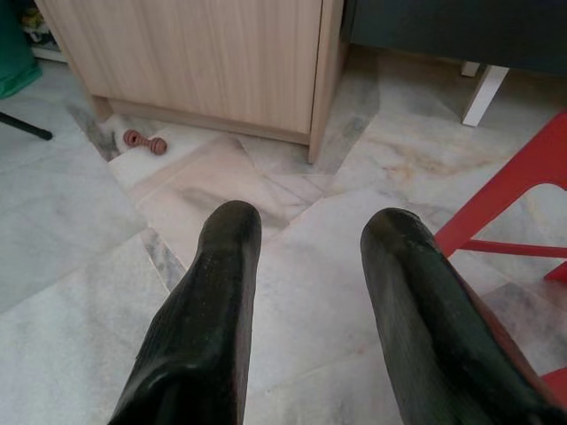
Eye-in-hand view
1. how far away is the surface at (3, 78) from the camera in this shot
95.7 cm
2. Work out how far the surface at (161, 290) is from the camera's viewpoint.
66.4 cm
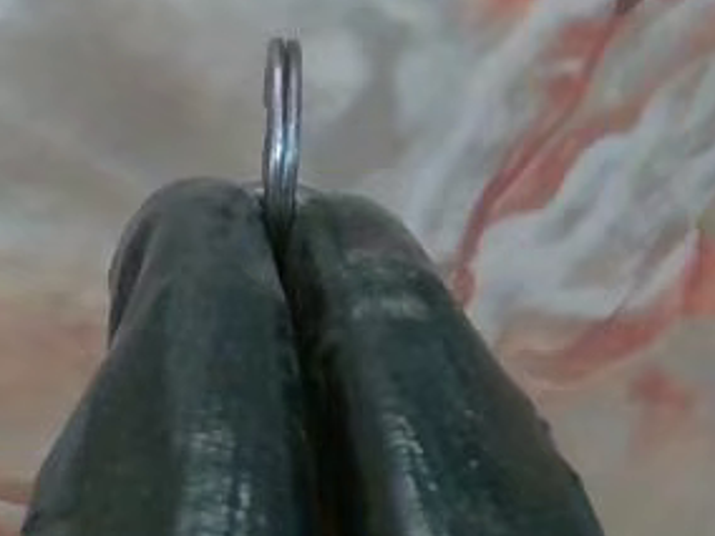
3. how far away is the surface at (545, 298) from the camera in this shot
37.4 cm
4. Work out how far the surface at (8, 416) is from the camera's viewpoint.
31.9 cm
